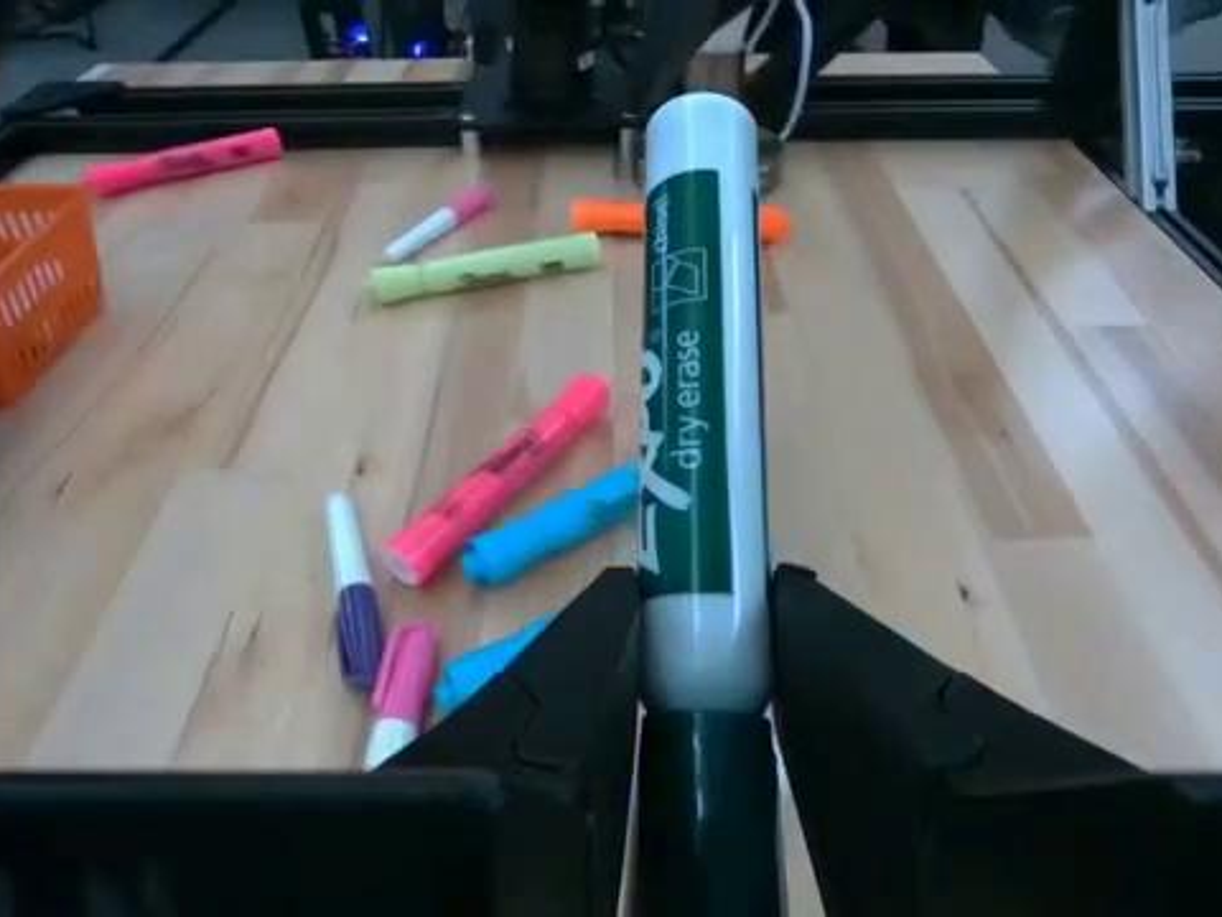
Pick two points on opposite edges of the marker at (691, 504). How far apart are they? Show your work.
Physical size: about 1.6 cm
Edge pixels: (640, 504), (765, 504)
Size in pixels = 765 - 640 = 125 px
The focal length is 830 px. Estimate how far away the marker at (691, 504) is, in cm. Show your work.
Depth = focal length * physical size / size in pixels = 830 * 1.6 / 125 = 10.6 cm
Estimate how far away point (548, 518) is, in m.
0.290
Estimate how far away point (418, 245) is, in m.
0.459
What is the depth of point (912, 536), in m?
0.305
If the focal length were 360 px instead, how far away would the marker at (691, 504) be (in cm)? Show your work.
Depth = focal length * physical size / size in pixels = 360 * 1.6 / 125 = 4.6 cm
